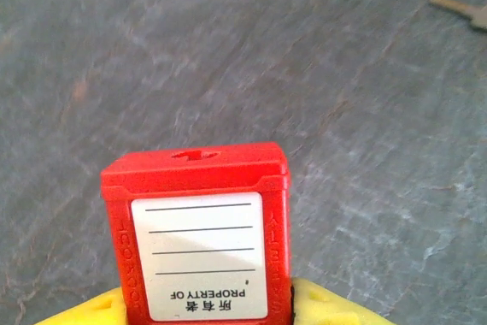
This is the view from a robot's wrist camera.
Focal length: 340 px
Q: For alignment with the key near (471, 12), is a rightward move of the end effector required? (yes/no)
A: yes
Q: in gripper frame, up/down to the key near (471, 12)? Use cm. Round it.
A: 8 cm up
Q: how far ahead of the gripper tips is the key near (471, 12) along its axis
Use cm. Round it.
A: 19 cm
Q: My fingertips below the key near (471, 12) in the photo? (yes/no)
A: yes
